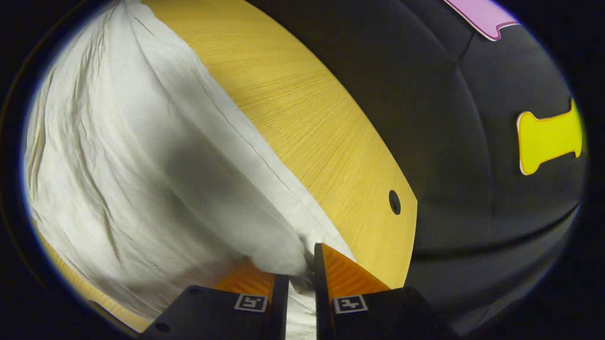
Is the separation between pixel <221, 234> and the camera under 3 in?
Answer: No.
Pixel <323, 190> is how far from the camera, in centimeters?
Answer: About 20.3 cm.
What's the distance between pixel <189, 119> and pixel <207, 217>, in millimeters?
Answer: About 81 mm.
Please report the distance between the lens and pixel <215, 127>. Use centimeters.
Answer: About 13.2 cm.
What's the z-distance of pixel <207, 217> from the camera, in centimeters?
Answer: About 10.8 cm.
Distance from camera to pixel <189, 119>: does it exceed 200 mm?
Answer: No.
